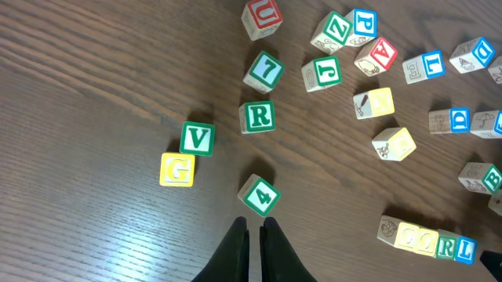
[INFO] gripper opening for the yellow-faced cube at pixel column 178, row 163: 30 millimeters
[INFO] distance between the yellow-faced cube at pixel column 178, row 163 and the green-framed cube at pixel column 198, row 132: 34 millimeters
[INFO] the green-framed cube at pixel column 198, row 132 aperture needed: 31 millimeters
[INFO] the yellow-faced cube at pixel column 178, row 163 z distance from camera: 237 millimeters
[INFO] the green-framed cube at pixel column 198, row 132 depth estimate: 242 millimeters
